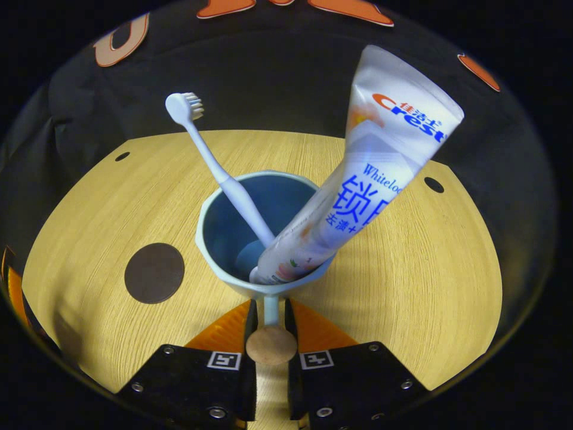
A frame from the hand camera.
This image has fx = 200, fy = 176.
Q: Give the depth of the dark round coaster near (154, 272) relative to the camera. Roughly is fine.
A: 16 centimeters
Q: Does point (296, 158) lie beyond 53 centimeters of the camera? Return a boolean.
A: False
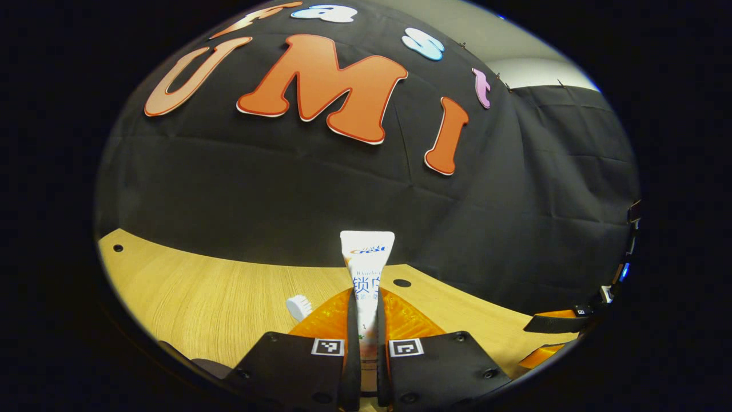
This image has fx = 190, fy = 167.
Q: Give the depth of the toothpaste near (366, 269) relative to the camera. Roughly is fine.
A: 13 centimeters
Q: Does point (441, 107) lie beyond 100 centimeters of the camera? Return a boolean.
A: False
